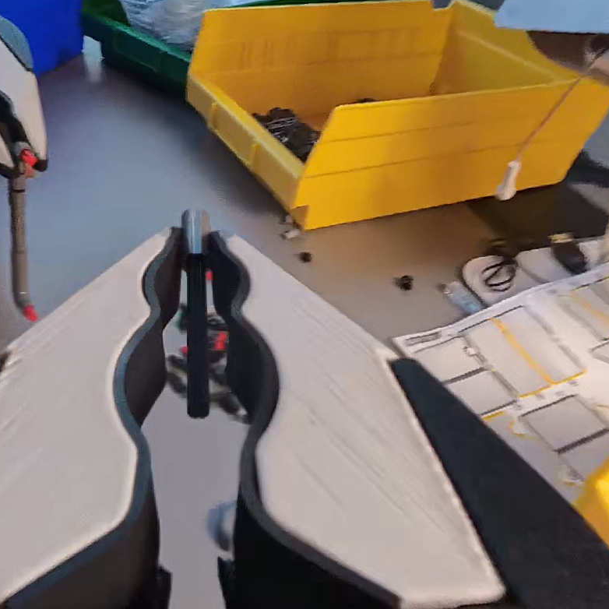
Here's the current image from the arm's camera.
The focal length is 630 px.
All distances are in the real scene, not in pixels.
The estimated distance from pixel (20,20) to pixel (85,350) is 58.4 cm.
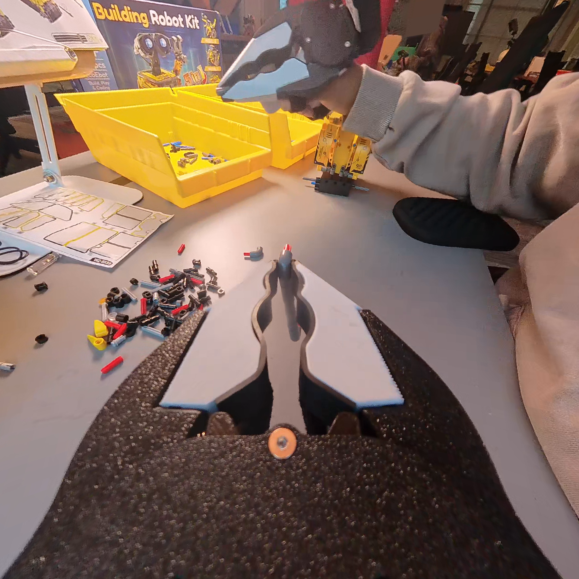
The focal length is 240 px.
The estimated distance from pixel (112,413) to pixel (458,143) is 44.5 cm.
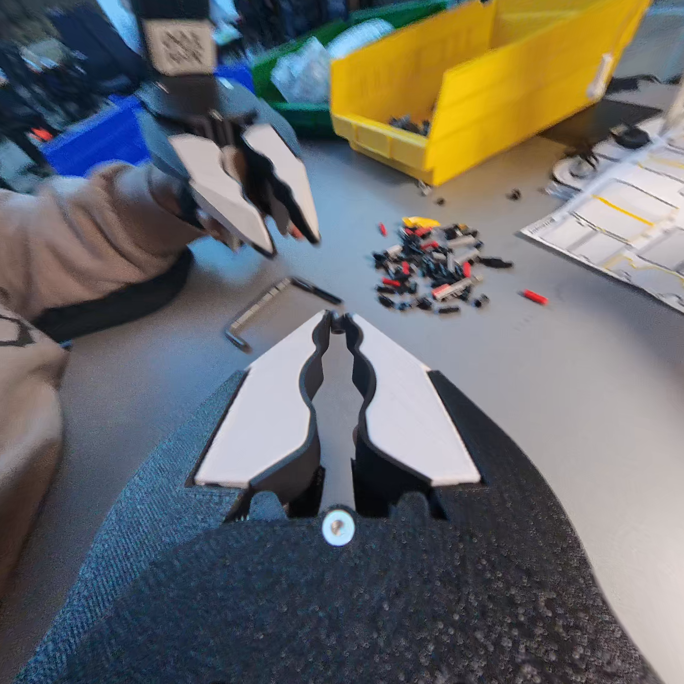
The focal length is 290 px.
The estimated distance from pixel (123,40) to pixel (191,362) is 306.4 cm.
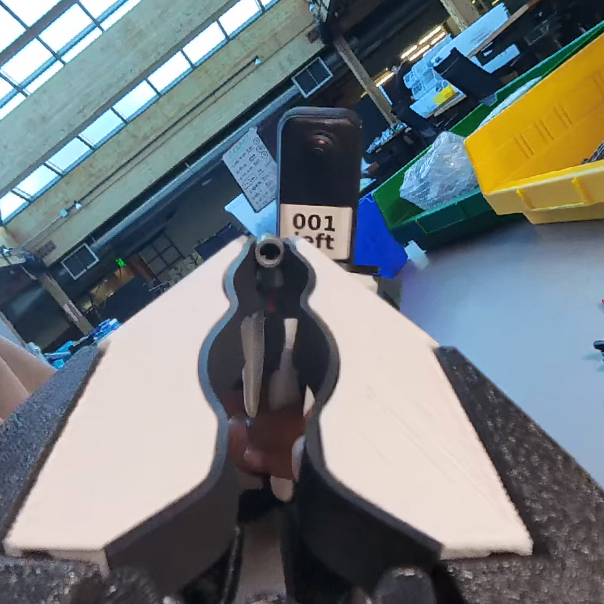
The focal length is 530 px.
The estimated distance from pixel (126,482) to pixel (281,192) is 23.6 cm.
